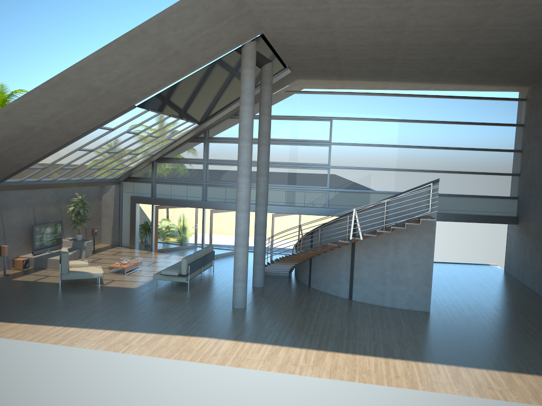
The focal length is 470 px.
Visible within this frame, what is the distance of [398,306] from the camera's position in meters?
13.0

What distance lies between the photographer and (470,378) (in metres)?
8.68

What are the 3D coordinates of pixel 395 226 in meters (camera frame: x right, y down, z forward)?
(3.14, 0.59, 11.84)

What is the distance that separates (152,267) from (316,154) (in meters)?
7.44

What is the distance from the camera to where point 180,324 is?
1094 centimetres

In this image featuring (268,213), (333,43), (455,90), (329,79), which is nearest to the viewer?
(333,43)

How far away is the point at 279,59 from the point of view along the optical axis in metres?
14.4

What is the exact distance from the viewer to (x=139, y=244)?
21363 mm

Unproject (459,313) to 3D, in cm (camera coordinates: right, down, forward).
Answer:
(512, 301, 1274)

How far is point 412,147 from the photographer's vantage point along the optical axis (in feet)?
58.4

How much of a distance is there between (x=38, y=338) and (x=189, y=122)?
9.10 meters

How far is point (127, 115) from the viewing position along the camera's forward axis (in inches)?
509

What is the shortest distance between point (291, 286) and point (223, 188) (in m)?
5.79

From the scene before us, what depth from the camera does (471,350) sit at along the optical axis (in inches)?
398

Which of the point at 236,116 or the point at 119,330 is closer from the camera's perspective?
the point at 119,330

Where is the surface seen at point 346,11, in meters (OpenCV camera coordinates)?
(1.62, -4.07, 9.99)

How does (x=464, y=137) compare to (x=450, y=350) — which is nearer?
(x=450, y=350)

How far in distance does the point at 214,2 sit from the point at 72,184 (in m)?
10.5

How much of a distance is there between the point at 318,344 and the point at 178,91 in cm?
765

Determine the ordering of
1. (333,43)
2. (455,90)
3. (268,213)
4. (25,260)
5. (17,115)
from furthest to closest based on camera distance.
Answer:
(268,213), (455,90), (25,260), (333,43), (17,115)

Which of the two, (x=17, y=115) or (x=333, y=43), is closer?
(x=17, y=115)

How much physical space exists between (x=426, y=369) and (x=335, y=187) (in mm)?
9888

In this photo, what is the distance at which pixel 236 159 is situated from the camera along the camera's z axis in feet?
61.3
